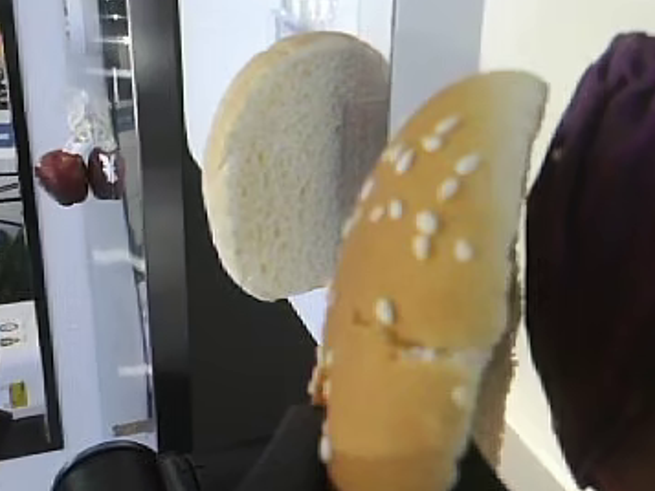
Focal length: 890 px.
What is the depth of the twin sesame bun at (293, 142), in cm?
27.1
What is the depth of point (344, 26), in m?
0.364
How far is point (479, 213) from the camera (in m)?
0.092
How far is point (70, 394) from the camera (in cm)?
173.9
